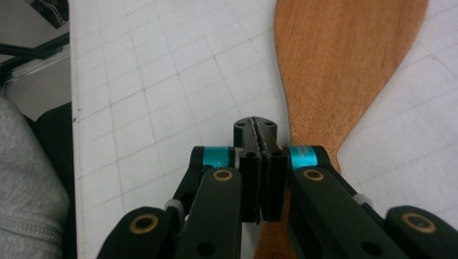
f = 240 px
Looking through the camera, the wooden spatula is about 4.6 in away.
